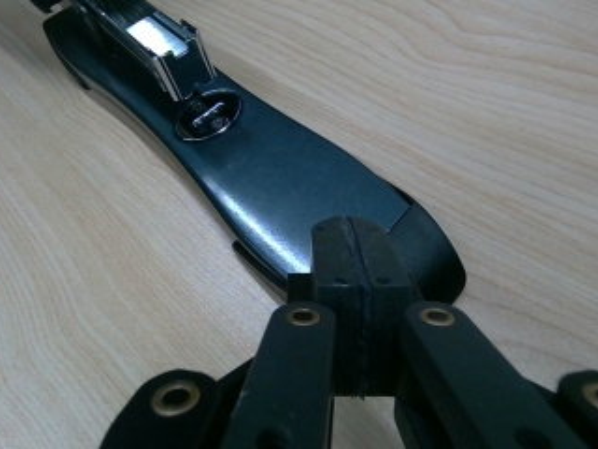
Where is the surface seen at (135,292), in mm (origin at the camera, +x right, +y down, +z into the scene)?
(-56, 23, 141)

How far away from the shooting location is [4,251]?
160 mm

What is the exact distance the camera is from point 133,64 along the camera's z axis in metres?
0.175

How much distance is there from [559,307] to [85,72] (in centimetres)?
21.1

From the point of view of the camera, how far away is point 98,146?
18.3 cm

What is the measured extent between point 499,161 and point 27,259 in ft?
0.589

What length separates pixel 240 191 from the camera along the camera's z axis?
138 mm

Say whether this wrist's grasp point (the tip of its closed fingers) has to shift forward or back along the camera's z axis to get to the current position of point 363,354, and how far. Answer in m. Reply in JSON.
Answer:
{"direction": "back", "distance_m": 0.037}

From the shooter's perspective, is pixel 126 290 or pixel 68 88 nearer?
pixel 126 290

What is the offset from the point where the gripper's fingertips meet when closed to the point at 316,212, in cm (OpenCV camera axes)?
(-0.6, -1.0, 1.6)

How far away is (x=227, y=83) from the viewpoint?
0.165 meters

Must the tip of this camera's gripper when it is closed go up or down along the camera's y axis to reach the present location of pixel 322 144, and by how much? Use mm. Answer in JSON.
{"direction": "up", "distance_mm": 34}

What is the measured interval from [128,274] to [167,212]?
0.027 m

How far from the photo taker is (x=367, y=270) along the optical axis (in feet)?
0.258

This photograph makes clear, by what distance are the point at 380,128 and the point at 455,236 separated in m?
0.055

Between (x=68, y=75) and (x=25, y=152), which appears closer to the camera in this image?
(x=25, y=152)

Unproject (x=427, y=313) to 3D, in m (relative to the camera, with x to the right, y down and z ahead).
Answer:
(0.022, 0.015, 0.070)

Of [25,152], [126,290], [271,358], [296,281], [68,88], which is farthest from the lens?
[68,88]

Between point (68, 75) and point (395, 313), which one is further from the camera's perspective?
point (68, 75)

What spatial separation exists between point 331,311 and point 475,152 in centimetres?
10.5

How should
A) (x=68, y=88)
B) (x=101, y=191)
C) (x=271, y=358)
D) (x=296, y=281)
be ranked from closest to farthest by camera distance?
(x=271, y=358) → (x=296, y=281) → (x=101, y=191) → (x=68, y=88)

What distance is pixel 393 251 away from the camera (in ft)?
0.278

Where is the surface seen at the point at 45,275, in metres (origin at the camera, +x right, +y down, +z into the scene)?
(-0.093, 0.019, 0.151)

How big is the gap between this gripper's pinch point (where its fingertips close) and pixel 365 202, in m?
0.016

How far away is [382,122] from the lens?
16.2 cm

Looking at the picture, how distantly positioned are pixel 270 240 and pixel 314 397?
78 millimetres

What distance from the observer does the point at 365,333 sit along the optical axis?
0.075 metres
